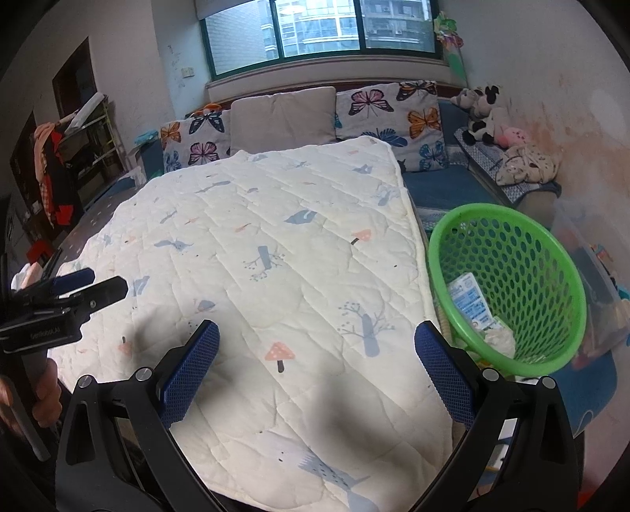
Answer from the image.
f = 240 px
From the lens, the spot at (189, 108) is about 146 centimeters away.
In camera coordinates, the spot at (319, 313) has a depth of 24 centimeters.
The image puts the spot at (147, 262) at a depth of 34 centimeters.
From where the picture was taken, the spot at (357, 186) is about 41 centimeters away.
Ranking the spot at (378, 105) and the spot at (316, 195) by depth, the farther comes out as the spot at (378, 105).
